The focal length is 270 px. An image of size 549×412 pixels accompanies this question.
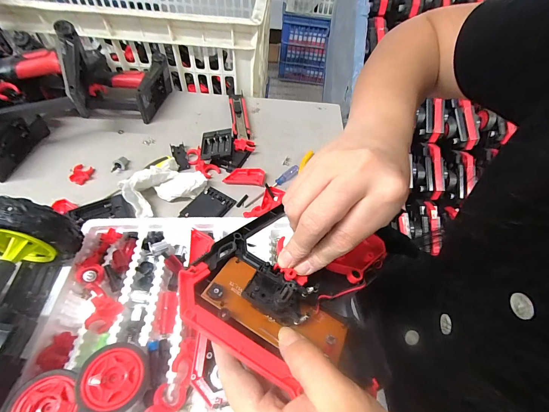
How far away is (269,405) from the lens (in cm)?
14.5

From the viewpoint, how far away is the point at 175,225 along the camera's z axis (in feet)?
1.206

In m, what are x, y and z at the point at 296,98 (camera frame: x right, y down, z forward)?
(0.168, -0.801, 2.041)

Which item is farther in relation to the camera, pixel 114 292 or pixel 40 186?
pixel 40 186

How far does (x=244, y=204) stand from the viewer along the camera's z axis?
43.9 centimetres

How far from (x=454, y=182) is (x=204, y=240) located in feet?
2.116

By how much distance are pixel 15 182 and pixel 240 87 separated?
0.445 metres

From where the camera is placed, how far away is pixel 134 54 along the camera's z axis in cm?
57.2

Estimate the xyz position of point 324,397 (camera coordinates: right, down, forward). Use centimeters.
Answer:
(2.6, 9.7, 13.9)

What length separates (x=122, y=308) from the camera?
0.304m

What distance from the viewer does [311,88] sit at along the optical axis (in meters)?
1.997

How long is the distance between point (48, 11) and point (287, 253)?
0.666 m

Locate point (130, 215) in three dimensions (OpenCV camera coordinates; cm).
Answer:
(-21.6, 1.4, 41.0)

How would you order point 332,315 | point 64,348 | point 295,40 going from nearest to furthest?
point 332,315 → point 64,348 → point 295,40

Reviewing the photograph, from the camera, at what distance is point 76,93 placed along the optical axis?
428 millimetres

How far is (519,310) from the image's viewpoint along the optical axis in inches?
7.51

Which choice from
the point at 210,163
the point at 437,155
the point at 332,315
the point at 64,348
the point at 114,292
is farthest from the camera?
the point at 437,155

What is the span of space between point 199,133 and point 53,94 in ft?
0.853

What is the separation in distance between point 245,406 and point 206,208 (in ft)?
1.011

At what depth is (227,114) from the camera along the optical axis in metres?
0.565

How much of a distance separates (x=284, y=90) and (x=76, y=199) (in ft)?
6.093

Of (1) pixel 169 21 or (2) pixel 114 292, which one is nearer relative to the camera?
(2) pixel 114 292
